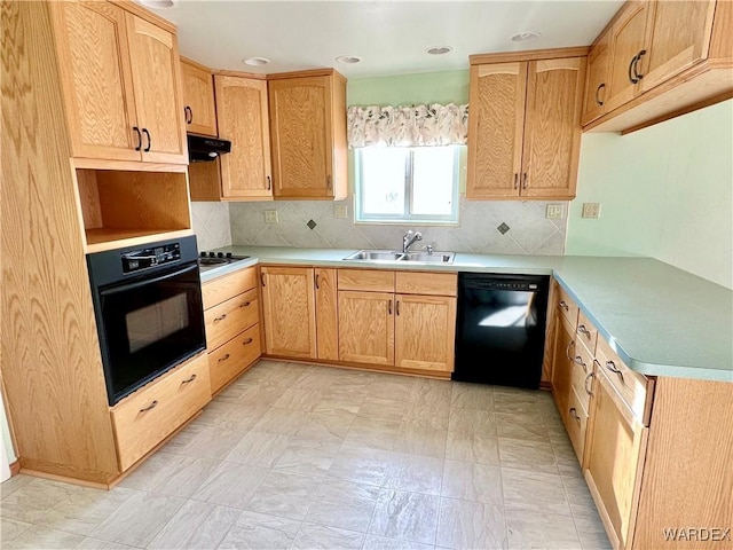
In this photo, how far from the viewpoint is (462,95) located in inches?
117

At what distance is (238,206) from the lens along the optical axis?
362 centimetres

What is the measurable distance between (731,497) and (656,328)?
561 mm

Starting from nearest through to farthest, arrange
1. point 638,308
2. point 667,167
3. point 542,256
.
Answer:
point 638,308, point 667,167, point 542,256

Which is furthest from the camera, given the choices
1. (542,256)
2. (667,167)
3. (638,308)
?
(542,256)

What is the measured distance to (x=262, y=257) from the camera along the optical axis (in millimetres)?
3064

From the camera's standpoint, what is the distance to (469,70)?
2900 mm

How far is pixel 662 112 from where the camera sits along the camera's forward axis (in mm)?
2068

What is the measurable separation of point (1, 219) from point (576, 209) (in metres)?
3.33

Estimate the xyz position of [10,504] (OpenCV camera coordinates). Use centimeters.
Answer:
(-162, 105, 183)

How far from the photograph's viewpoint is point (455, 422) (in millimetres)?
2420

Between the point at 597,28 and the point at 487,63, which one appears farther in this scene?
the point at 487,63

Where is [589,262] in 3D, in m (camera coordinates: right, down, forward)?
(1.52, -0.08, 2.73)

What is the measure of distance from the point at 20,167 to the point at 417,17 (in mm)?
1961

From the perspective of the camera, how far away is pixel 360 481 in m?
1.94

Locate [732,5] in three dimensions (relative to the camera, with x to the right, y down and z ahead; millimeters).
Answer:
(1100, -810, 1202)

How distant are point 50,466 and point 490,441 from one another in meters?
2.28

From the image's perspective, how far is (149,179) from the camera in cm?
233

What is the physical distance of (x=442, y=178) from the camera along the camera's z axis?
3.22 metres

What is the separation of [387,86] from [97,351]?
104 inches

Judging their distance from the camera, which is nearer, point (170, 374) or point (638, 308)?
point (638, 308)

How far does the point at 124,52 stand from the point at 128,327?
128 centimetres

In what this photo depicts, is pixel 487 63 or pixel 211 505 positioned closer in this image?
pixel 211 505
